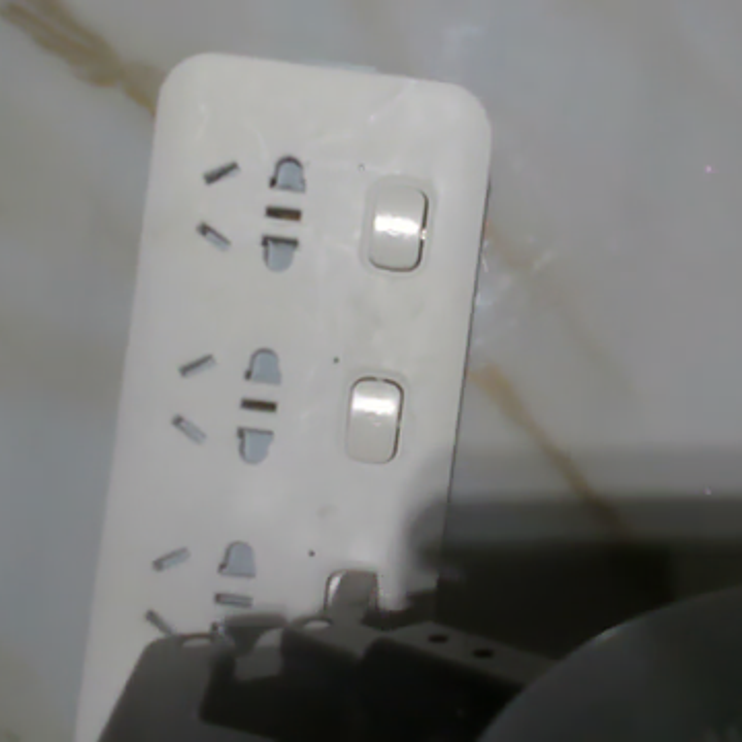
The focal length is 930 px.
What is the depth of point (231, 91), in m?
0.202
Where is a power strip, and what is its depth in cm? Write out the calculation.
Location: (293, 374)
Endpoints: (123, 393), (454, 437)
Span in pixels = √((454 − 123)² + (437 − 393)²) = 334 px
Real span ≈ 7.2 cm
Distance from the camera = focal length × real span / span in pixels = 930 × 7.2 / 334 = 20.0 cm
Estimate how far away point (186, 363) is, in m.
0.202
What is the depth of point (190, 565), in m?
0.201
